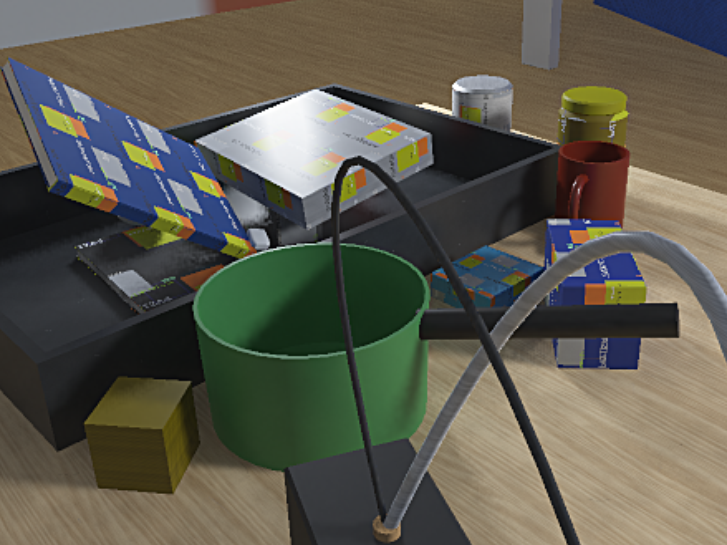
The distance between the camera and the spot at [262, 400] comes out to 57.8 cm.
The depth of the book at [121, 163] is 77.1 cm.
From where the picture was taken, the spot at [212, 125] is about 109.1 cm away.
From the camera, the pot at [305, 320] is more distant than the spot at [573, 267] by 44.8 cm.
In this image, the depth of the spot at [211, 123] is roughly 108.8 cm.
